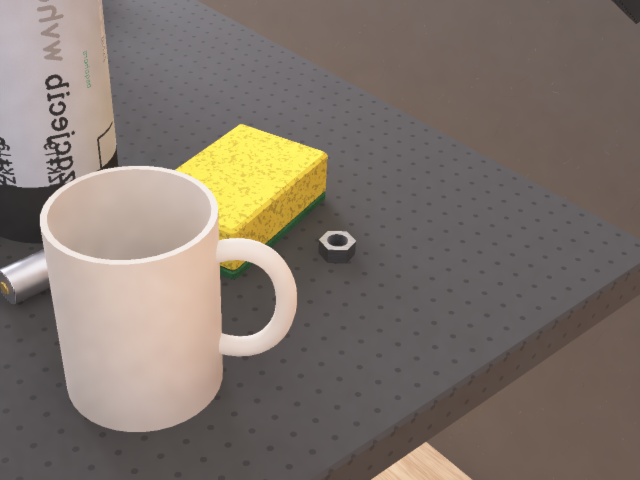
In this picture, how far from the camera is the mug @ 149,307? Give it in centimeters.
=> 40.1 cm
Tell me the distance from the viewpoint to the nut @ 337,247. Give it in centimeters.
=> 55.3 cm
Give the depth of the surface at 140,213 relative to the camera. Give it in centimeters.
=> 46.1 cm
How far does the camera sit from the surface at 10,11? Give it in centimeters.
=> 47.7 cm
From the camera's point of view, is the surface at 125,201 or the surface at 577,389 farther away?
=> The surface at 577,389
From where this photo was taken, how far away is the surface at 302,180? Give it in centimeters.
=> 57.3 cm
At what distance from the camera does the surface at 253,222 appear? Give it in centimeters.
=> 53.5 cm
